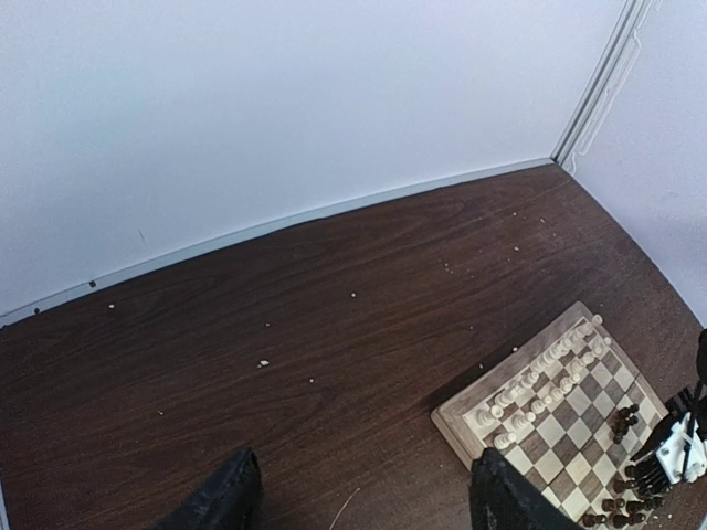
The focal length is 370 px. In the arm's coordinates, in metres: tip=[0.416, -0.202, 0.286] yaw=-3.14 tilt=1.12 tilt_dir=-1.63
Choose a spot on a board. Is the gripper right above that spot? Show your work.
Board: pixel (568, 455)
Where the gripper would land: (326, 514)
Error right in the image ~ 0.262 m
Error up in the image ~ 0.047 m
Image right, in the arm's axes = (cos(yaw), sin(yaw)) = (cos(-3.14), sin(-3.14)) = (-1.000, -0.002)
Image up, in the arm's axes = (-sin(yaw), cos(yaw)) = (0.002, -1.000)
Move = error right * image right + error up * image up = 0.262 * (-1.000, -0.002) + 0.047 * (0.002, -1.000) = (-0.262, -0.048) m
New position = tip + move = (0.416, -0.202) + (-0.262, -0.048) = (0.154, -0.250) m
Distance to move = sqrt((-0.262)**2 + (-0.048)**2) = 0.266 m
Lined up (within 0.02 m)? 0.266 >= 0.02, so no
